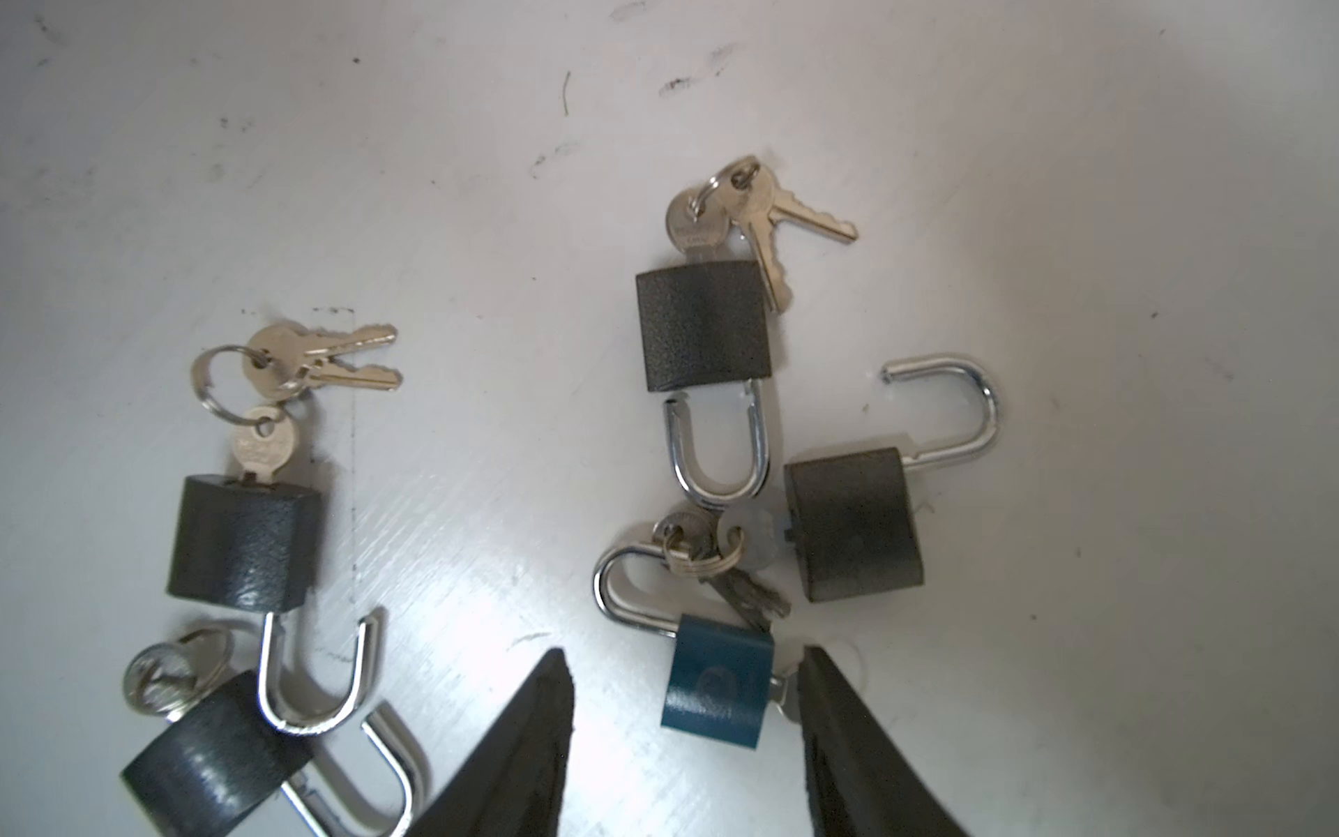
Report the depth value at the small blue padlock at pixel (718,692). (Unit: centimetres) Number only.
11.6
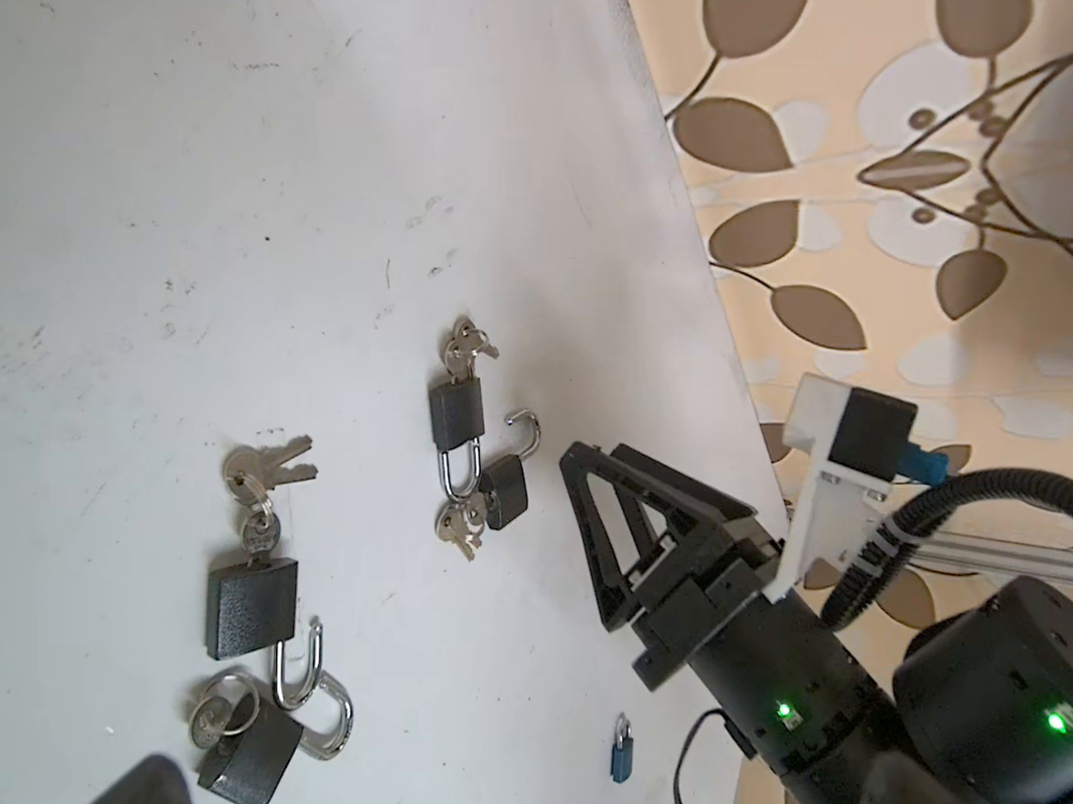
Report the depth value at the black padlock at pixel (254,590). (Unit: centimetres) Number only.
24.2
